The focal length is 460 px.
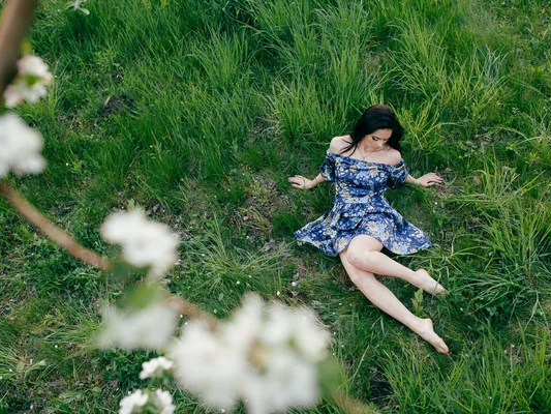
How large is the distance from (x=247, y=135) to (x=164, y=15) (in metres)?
1.20

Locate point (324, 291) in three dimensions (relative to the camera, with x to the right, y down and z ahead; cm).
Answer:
(30, 52, 288)

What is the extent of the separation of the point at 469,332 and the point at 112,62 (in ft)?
10.6

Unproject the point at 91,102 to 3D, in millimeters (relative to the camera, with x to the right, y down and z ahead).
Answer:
(-1431, -808, 3633)

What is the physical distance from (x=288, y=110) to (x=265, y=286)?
48.6 inches

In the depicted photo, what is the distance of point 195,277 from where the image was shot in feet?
9.55

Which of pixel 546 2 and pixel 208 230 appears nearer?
pixel 208 230

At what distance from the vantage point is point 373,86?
3339 mm

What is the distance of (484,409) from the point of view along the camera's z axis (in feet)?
7.22

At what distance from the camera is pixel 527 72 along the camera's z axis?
334cm

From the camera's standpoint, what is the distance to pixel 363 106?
3251mm

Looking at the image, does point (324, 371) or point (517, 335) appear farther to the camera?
point (517, 335)

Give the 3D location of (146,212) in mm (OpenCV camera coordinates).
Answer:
(-905, 40, 3266)

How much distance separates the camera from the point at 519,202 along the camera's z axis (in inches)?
113

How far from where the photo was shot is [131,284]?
653 millimetres

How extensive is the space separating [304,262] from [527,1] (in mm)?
2800

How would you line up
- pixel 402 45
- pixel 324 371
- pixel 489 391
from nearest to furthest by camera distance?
pixel 324 371
pixel 489 391
pixel 402 45

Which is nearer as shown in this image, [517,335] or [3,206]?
[517,335]

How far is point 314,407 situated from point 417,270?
3.57 feet

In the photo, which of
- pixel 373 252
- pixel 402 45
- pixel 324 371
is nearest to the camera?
pixel 324 371

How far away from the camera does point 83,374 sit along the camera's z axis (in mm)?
2740

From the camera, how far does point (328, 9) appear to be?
3.56 meters

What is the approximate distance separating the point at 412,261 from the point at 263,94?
5.38ft
